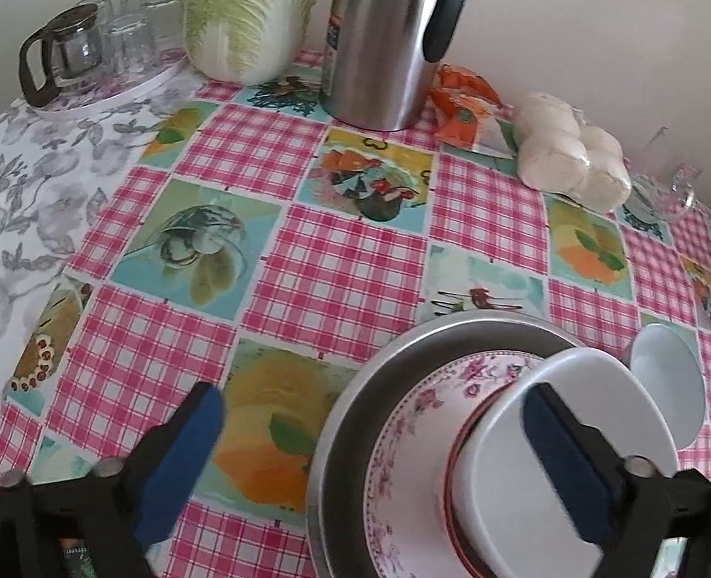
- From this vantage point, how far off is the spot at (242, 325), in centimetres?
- I'd estimate 26.9 centimetres.
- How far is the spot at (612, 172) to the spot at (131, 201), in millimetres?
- approx 492 millimetres
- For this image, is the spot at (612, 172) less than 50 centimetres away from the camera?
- Yes.
